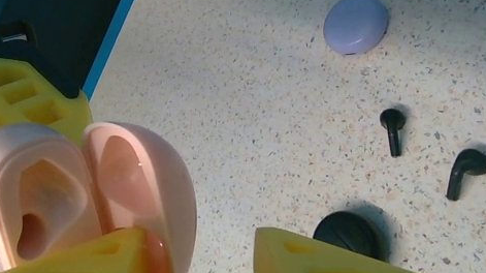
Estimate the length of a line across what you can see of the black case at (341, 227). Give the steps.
Real size ≈ 3.8 cm
Opposite edges: (320, 221), (378, 240)
Apparent size = √((378 - 320)² + (240 - 221)²) = 61 px
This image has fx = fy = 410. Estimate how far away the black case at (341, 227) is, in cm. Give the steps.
Depth = focal length × real size / apparent size = 410 × 3.8 / 61 = 25.5 cm
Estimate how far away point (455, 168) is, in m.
0.230
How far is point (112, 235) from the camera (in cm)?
8.3
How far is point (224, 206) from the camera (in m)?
0.375
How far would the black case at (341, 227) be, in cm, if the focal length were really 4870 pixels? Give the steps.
Depth = focal length × real size / apparent size = 4870 × 3.8 / 61 = 303.4 cm
